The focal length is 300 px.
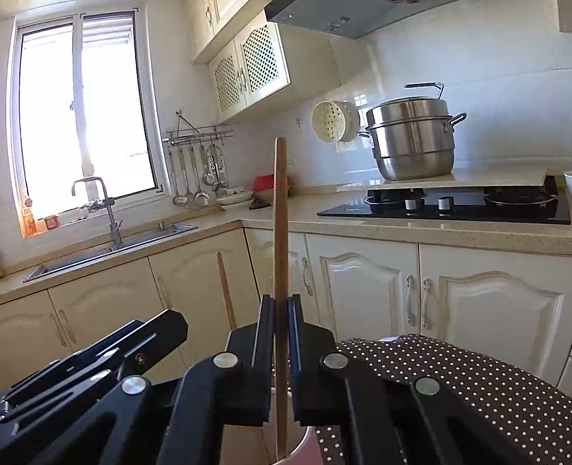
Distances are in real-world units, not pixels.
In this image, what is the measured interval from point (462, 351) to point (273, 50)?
1341 mm

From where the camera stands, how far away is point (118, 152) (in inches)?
59.47

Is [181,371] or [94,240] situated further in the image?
[94,240]

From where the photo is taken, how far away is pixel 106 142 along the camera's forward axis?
146.0 centimetres

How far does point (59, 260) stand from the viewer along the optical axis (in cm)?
121.4

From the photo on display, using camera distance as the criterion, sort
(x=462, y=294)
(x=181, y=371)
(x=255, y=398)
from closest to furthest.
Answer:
(x=255, y=398) → (x=462, y=294) → (x=181, y=371)

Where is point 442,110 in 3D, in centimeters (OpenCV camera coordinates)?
(46.9, -36.2, 74.2)

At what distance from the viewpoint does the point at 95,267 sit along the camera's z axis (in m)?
0.910

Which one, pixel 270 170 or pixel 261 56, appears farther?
pixel 270 170

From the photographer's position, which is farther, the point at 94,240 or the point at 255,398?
the point at 94,240

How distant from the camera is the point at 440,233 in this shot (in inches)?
22.58

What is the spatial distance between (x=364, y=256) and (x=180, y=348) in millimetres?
849

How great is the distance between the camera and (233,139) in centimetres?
181.9

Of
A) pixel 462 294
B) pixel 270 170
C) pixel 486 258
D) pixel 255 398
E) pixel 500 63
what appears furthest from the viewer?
pixel 270 170

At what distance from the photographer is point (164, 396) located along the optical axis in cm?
6.8

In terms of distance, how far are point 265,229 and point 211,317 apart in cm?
44.6

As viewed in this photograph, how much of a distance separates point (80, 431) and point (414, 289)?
727 millimetres

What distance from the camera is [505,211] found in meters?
0.571

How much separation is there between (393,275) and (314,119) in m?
1.040

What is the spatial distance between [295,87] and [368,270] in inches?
35.94

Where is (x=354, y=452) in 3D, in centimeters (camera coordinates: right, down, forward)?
(1.4, 4.6, 4.8)

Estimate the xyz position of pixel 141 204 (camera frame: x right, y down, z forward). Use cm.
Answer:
(-81.7, -15.5, 153.3)

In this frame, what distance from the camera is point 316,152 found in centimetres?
161.9
